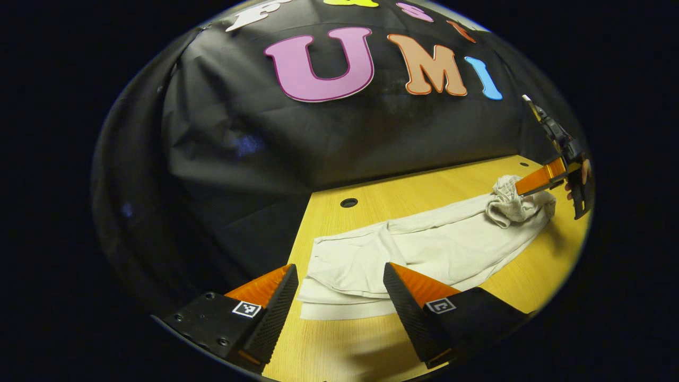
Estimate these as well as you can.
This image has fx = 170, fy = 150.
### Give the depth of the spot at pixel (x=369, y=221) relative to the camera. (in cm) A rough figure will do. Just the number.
39

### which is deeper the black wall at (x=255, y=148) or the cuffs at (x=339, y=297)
black wall

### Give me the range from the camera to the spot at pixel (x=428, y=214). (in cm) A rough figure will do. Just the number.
35

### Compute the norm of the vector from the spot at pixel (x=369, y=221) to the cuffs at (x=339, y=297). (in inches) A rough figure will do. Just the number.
9

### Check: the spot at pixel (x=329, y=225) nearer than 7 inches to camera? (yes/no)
No.

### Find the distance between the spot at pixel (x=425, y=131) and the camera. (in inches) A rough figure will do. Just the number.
19

